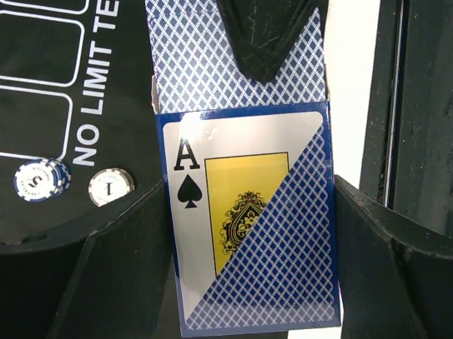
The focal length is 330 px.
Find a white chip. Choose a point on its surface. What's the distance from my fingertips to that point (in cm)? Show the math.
Where the fingertips would meet: at (254, 180), depth ≈ 14.9 cm
White chip: at (110, 184), depth ≈ 32.2 cm
Forward = object depth - fingertip depth = 32.2 - 14.9 = 17.3 cm
Right of the fingertips ≈ -14.8 cm
Down from the fingertips ≈ 2.4 cm
Straight-line distance = sqrt(forward^2 + right^2 + down^2) = sqrt(17.3^2 + (-14.8)^2 + 2.4^2) = 22.9 cm
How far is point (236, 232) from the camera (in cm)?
12.4
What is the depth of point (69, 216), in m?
0.334
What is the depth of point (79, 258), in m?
0.068
